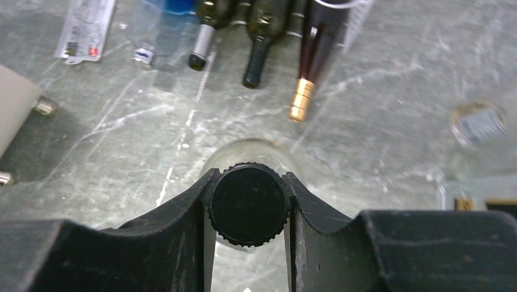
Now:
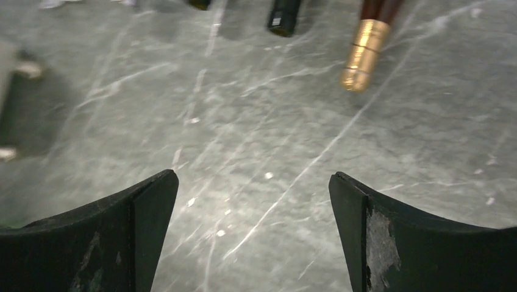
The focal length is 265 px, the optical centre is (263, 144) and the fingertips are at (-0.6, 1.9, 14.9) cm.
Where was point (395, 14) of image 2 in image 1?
[316, 79]
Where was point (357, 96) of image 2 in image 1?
[299, 127]
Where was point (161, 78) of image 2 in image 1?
[159, 116]
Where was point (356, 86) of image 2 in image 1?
[299, 117]
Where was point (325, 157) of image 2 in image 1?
[282, 168]
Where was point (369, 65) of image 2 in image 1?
[306, 105]
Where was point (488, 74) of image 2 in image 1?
[371, 114]
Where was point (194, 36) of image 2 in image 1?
[187, 88]
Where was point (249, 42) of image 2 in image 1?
[227, 93]
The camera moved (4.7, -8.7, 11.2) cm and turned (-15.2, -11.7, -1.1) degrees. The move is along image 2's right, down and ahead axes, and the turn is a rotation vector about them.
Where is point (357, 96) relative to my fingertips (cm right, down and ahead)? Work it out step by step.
Same point in image 1: (299, 127)
Lens distortion: small
Corrected for the turn = (299, 127) rotated by (15.2, 11.7, 1.1) degrees = (362, 52)
Disparity in y = 52 - 96 = -44 px
Pixels from centre = 52 - 144 = -92 px
Depth = (focal length · move down - pixels from centre · move ahead) / disparity = (265 · (-8.7) - (-92) · 11.2) / (-44) = (-2305.5 - (-1030.4)) / (-44) = -1275.1 / (-44) = 29.0 cm
Right of the camera = (x - centre x) · depth / focal length = (357 - 263) · 29.0 / 265 = 10.3 cm
Down from the camera = (y - centre y) · depth / focal length = (96 - 144) · 29.0 / 265 = -5.3 cm
Offset = (right, down, depth) - fingertips = (10.3, -5.3, 29.0) - (-0.6, 1.9, 14.9) = (10.9, -7.2, 14.1) cm
Is that point where the fingertips would close? no
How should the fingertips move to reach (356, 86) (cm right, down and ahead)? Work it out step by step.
Same point in image 1: (299, 117)
Lens distortion: small
Corrected for the turn = (299, 117) rotated by (15.2, 11.7, 1.1) degrees = (363, 40)
Disparity in y = 40 - 86 = -46 px
Pixels from centre = 40 - 144 = -104 px
Depth = (focal length · move down - pixels from centre · move ahead) / disparity = (265 · (-8.7) - (-104) · 11.2) / (-46) = (-2305.5 - (-1164.8)) / (-46) = -1140.7 / (-46) = 24.8 cm
Right of the camera = (x - centre x) · depth / focal length = (356 - 263) · 24.8 / 265 = 8.7 cm
Down from the camera = (y - centre y) · depth / focal length = (86 - 144) · 24.8 / 265 = -5.4 cm
Offset = (right, down, depth) - fingertips = (8.7, -5.4, 24.8) - (-0.6, 1.9, 14.9) = (9.3, -7.3, 9.9) cm
Is that point where the fingertips would close? no
